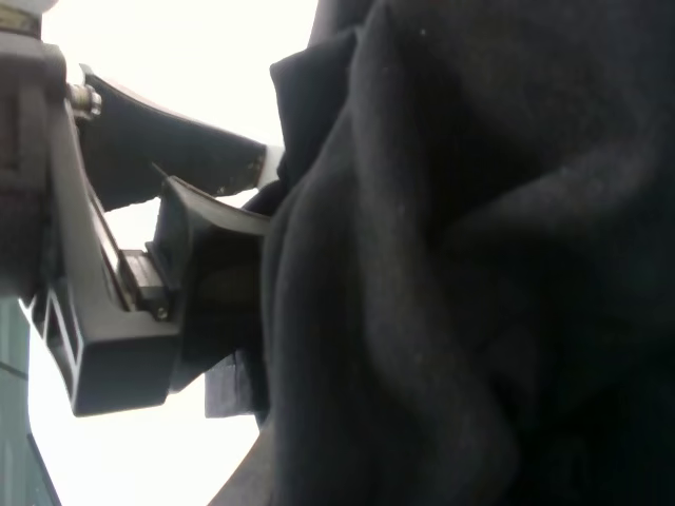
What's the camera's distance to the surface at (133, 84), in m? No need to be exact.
Looks like 0.38 m.
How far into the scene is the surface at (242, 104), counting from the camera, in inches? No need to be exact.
Depth: 11 in.
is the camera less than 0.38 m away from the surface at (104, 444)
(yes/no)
no
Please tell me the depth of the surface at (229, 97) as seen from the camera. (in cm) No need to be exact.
Estimated at 29 cm.
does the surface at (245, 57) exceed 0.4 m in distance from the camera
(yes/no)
no
